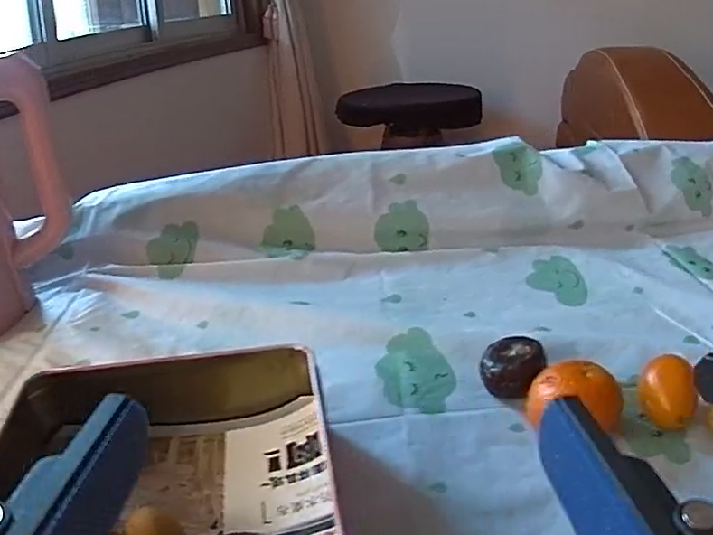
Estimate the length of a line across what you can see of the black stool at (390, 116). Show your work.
Physical size ≈ 58.1 cm
Edges: (336, 116), (482, 116)
Size in the image = 482 − 336 = 146 px
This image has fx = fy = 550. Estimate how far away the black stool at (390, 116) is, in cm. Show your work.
Depth = focal length × physical size ÷ size in the image = 550 × 58.1 ÷ 146 = 218.9 cm
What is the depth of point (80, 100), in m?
1.356
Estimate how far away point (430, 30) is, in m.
2.422
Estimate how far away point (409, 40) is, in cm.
246.9
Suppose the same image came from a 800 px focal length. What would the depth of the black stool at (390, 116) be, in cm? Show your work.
Depth = focal length × physical size ÷ size in the image = 800 × 58.1 ÷ 146 = 318.4 cm
